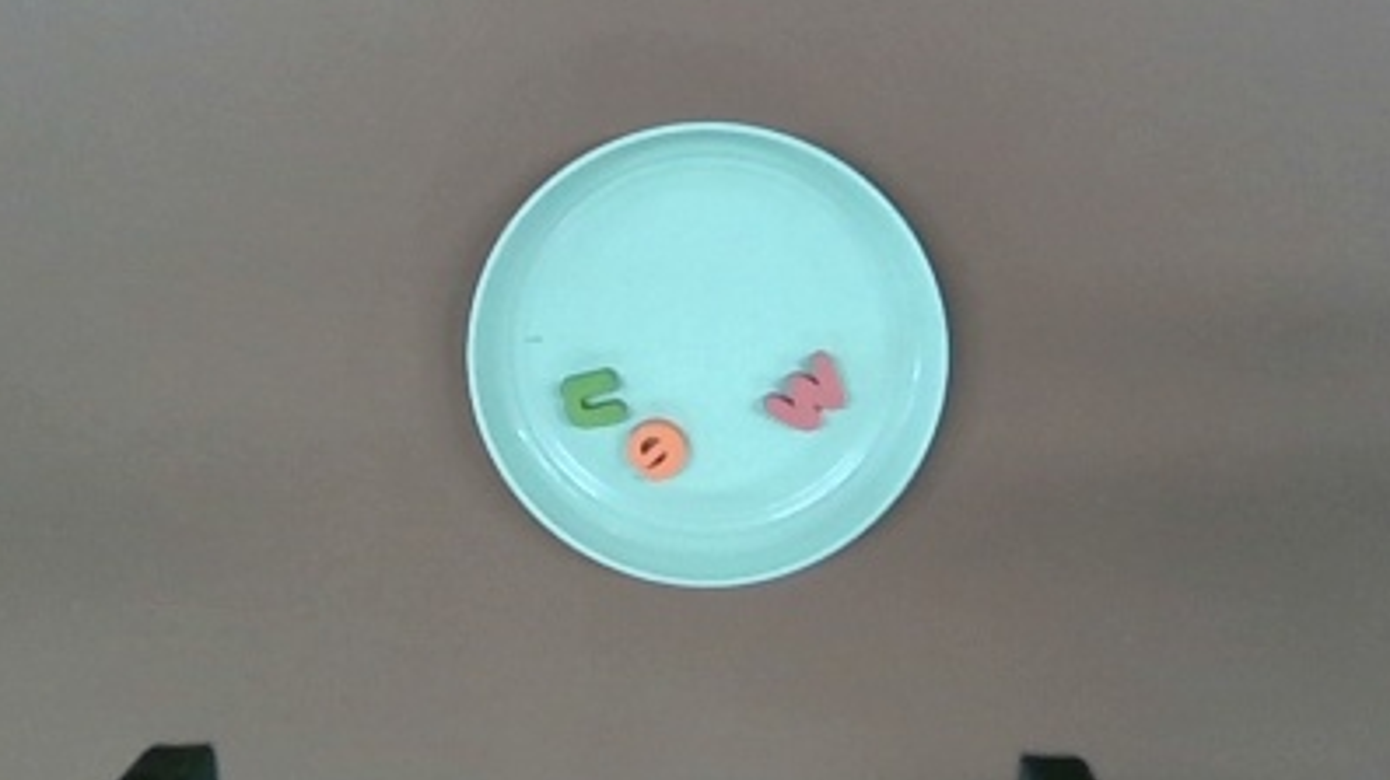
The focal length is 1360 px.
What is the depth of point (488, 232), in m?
0.577
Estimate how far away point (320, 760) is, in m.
0.635
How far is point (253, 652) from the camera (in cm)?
62.3
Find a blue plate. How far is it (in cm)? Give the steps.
Pixel: (691, 260)
Edges: (467, 355), (947, 355)
Apparent span = 947 - 467 = 480 px
Physical span: about 19.9 cm
Depth = focal length * physical span / apparent span = 1360 * 19.9 / 480 = 56.4 cm
